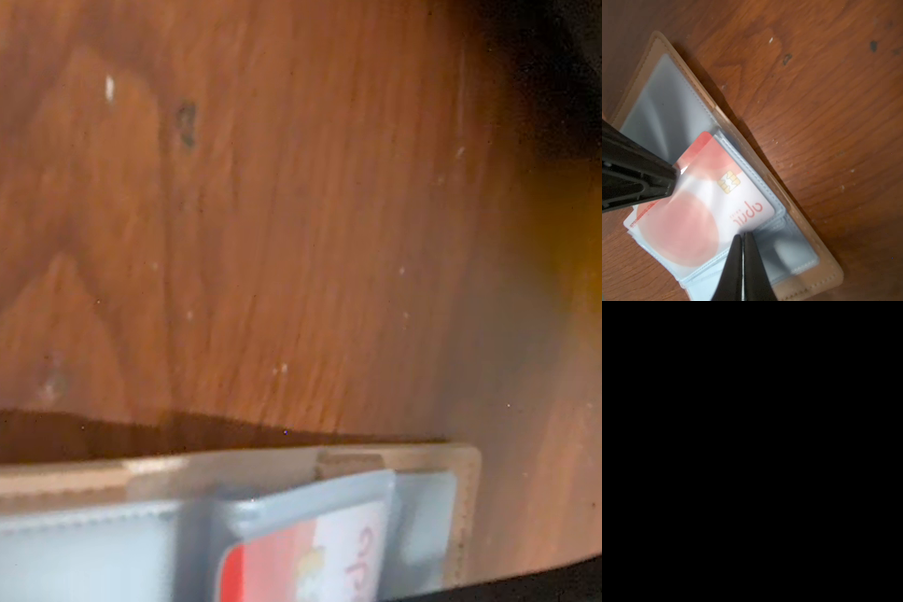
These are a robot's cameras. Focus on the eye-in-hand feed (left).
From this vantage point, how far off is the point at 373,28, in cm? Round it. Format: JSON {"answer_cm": 13}
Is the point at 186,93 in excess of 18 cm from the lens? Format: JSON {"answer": false}
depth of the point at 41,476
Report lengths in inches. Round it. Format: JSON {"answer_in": 3}
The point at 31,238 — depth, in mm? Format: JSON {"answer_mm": 79}
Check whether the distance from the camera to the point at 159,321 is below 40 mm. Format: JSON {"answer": false}
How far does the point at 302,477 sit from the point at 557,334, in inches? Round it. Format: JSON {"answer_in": 4}
